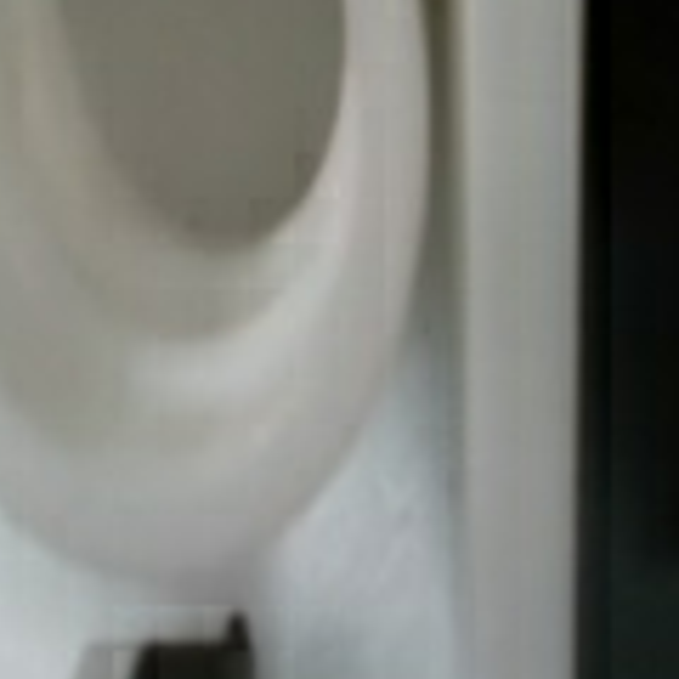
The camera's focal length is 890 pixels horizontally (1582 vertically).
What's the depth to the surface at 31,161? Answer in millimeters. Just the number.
74
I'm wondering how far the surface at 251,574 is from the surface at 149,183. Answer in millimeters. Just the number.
25
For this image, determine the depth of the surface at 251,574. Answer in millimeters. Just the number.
91
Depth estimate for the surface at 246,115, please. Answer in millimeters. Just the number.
77
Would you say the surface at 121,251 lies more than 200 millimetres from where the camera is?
No.
